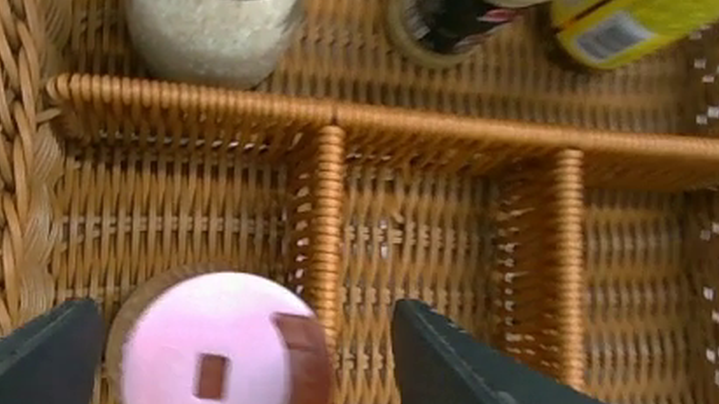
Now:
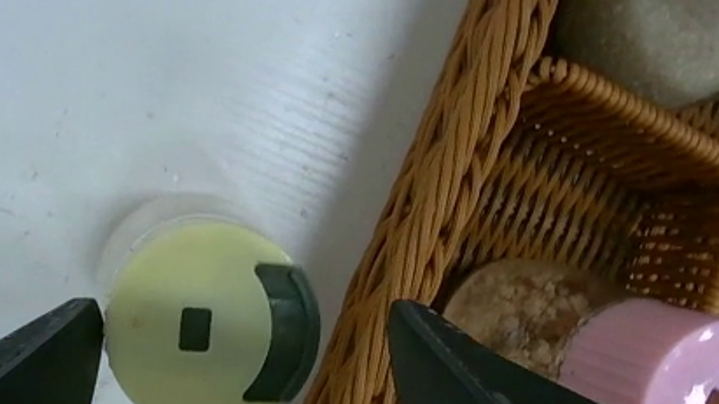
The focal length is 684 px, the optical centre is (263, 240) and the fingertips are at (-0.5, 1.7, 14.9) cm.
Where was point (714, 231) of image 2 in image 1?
[315, 177]
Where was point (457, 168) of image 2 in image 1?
out of view
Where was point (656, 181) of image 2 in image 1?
[268, 146]
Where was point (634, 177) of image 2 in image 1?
[257, 148]
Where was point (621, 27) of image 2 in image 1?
[145, 20]
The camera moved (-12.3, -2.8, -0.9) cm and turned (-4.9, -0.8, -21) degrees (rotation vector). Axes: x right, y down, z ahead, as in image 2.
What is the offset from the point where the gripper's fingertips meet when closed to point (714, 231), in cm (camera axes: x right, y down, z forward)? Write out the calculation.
Same point in image 1: (315, 177)
Lens distortion: small
Without the rotation = (315, 177) rotated by (4.9, 0.8, 21) degrees = (355, 144)
Disparity in x = 355 - 714 = -359 px
Pixels from centre = 355 - 263 = 92 px
Depth = (focal length * move right - pixels from centre * move ahead) / disparity = (684 * (-12.3) - 92 * (-0.9)) / (-359) = (-8413.2 - (-82.8)) / (-359) = -8330.4 / (-359) = 23.2 cm
Right of the camera: about 15.5 cm
Down from the camera: about -0.3 cm
From the fingertips = (right, down, depth) - fingertips = (15.5, -0.3, 23.2) - (-0.5, 1.7, 14.9) = (16.0, -2.0, 8.3) cm
If I closed now, would that point be between the fingertips? no
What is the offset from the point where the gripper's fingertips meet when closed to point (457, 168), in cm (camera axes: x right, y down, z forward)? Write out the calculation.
Same point in image 1: out of view, so can't triangulate
Depth: about 20.0 cm
Right of the camera = (x - centre x) * depth / focal length = (457 - 263) * 20.0 / 684 = 5.7 cm
Down from the camera = (y - centre y) * depth / focal length = (168 - 240) * 20.0 / 684 = -2.1 cm
From the fingertips = (right, down, depth) - fingertips = (5.7, -2.1, 20.0) - (-0.5, 1.7, 14.9) = (6.2, -3.8, 5.1) cm
If I closed now, would that point be between the fingertips? no
